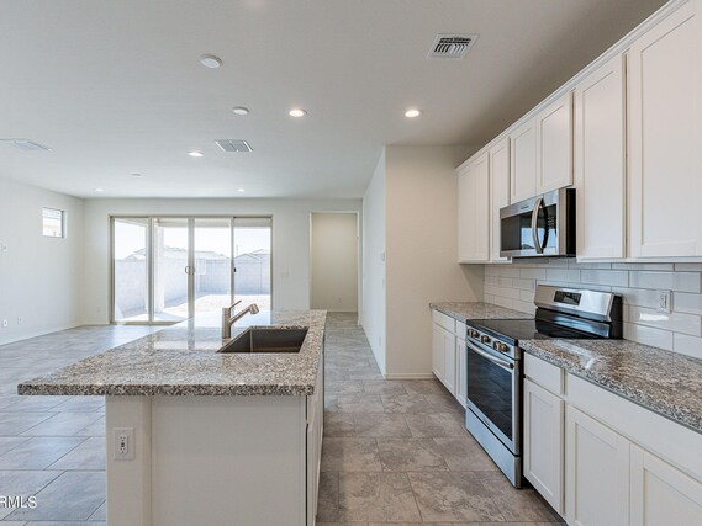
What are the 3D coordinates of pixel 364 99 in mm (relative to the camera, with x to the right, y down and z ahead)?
(109, -1358, 2853)

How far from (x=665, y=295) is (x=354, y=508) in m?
1.97

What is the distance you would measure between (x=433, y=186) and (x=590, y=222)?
2.16 metres

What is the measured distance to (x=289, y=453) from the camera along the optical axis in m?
1.32

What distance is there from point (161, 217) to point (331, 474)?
6740 millimetres

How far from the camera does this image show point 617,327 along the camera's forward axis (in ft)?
6.60

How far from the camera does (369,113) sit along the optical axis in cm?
313

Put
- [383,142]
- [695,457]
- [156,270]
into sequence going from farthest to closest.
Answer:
[156,270], [383,142], [695,457]

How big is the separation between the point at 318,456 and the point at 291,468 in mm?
754

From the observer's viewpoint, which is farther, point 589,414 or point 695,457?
point 589,414

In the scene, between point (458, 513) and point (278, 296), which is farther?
point (278, 296)

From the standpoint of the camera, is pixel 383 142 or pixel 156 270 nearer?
pixel 383 142

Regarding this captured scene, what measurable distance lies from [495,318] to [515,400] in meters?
0.85

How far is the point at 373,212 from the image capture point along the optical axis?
524 cm

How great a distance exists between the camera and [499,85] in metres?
2.68

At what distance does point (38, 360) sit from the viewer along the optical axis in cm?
453

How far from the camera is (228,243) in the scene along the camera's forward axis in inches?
286

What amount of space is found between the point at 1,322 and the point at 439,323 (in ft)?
22.1

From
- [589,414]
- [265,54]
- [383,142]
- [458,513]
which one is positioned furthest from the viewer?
[383,142]

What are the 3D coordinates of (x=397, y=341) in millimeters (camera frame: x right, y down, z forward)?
(524, 890, 3897)

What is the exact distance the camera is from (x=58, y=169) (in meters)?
4.87

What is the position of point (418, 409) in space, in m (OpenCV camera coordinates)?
(0.61, 1.33, 3.15)

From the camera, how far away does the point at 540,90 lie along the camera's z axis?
279 centimetres
